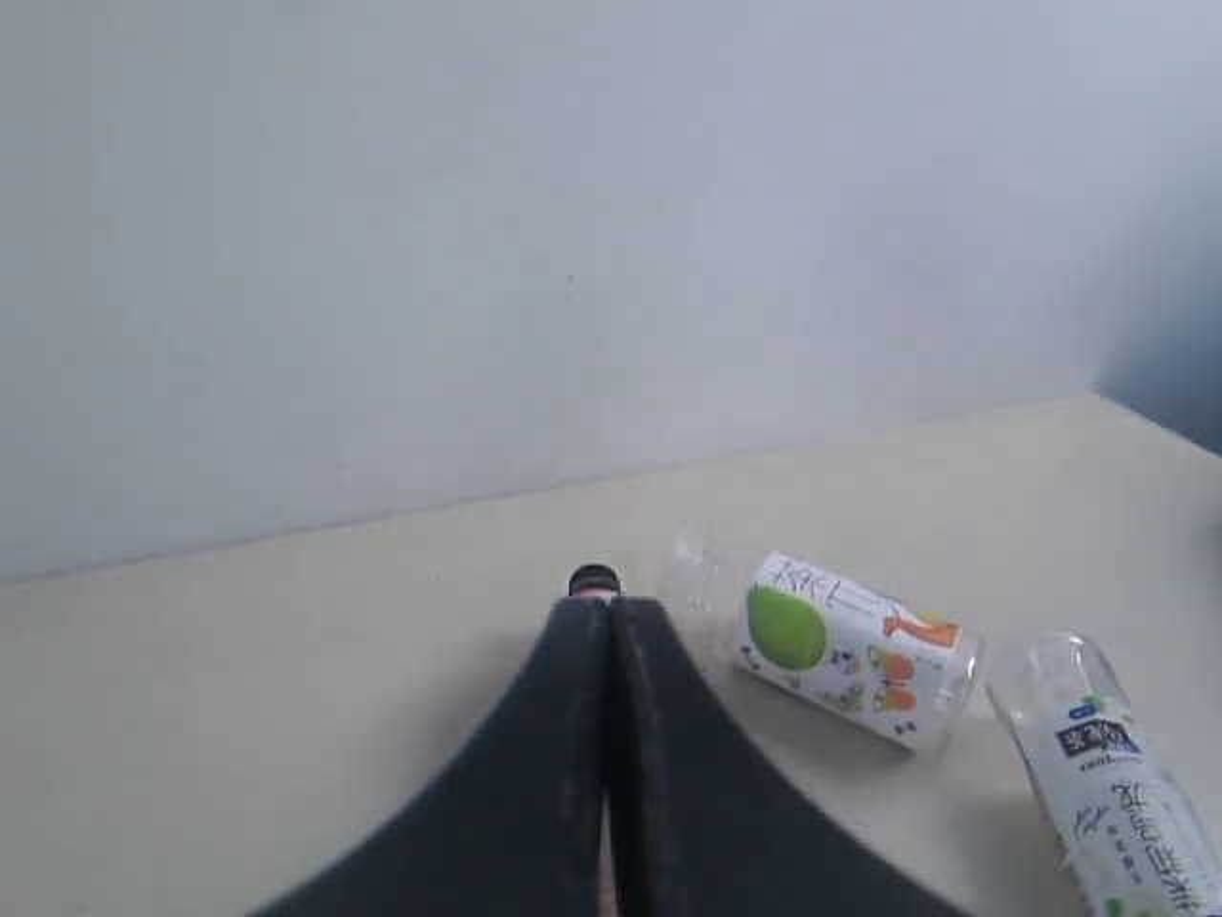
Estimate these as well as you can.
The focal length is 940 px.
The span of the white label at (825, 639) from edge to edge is 6.6 centimetres.
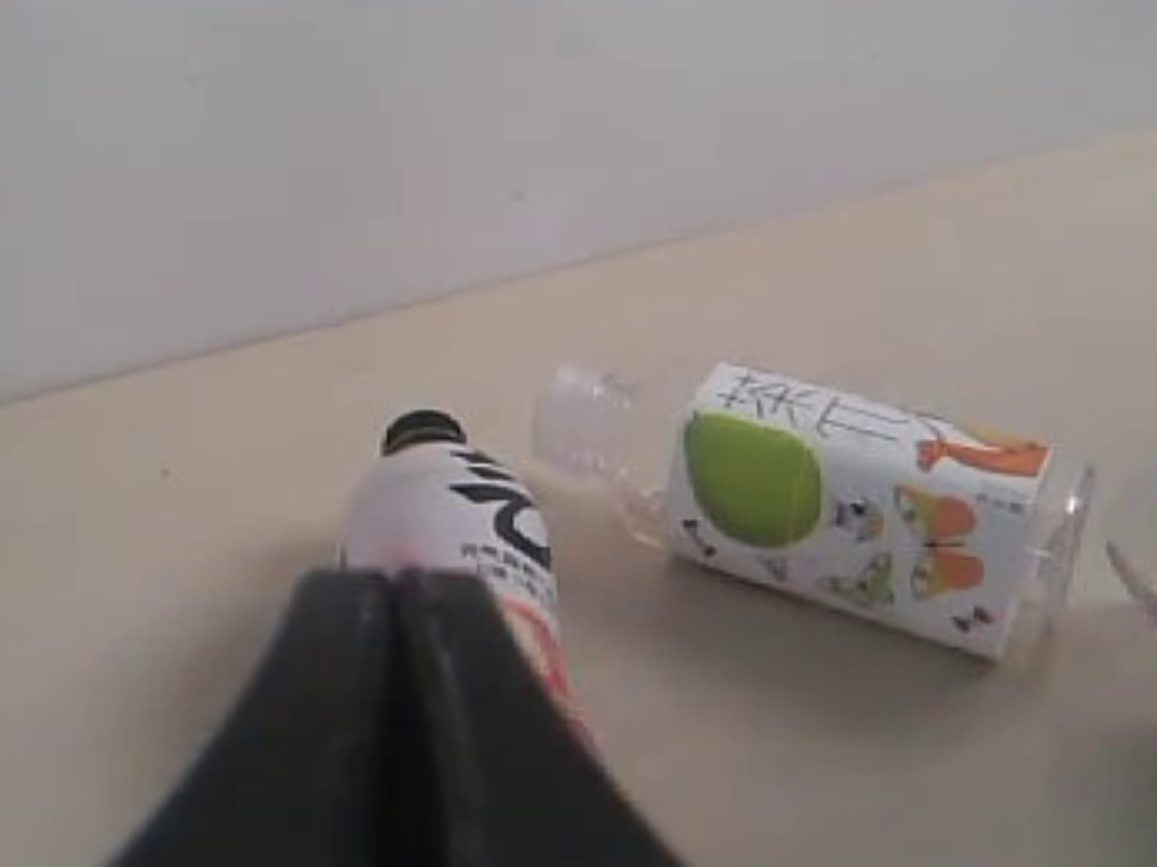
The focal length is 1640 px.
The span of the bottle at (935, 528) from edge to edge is 6.9 centimetres.
